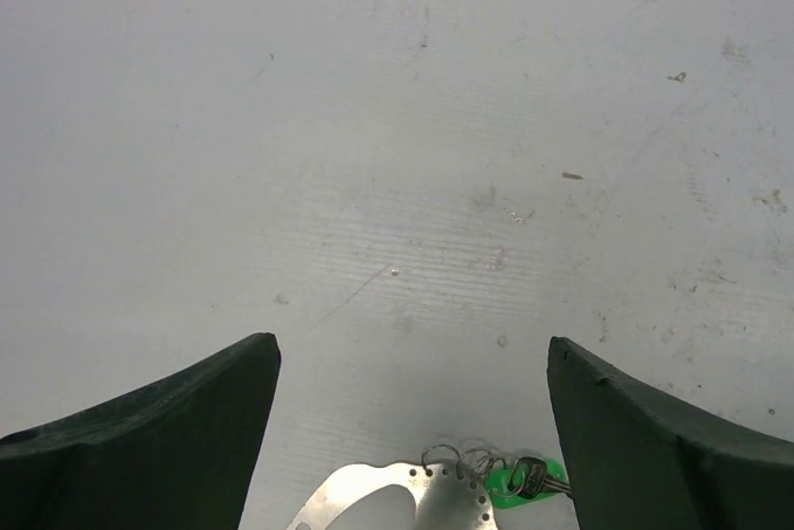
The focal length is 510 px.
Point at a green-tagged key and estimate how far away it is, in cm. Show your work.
Position in the image: (519, 479)
Edges: (519, 460), (532, 502)
Span in the image = √((532 − 519)² + (502 − 460)²) = 44 px
Real span ≈ 2.6 cm
Distance = focal length × real span ÷ span in the image = 510 × 2.6 ÷ 44 = 30.1 cm
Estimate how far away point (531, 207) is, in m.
0.31
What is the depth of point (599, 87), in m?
0.31
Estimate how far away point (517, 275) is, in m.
0.31
